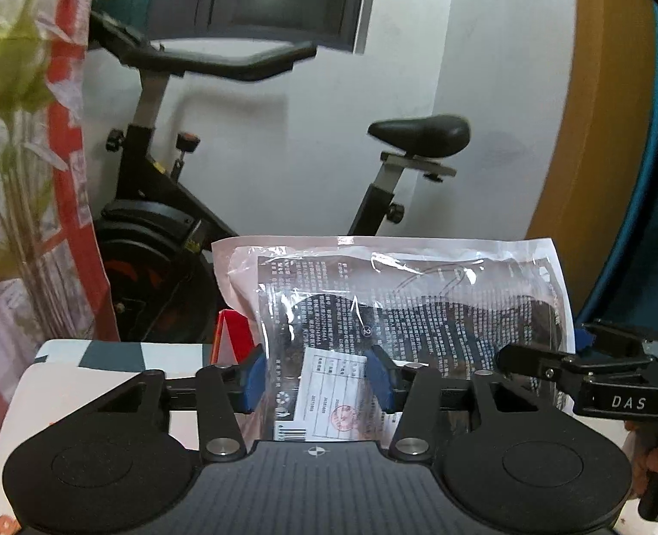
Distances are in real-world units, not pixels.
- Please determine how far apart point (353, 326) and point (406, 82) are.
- 98.4 centimetres.
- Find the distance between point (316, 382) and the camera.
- 14.6 centimetres.
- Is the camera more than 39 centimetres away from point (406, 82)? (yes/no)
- Yes.
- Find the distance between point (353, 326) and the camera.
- 16.2 centimetres.
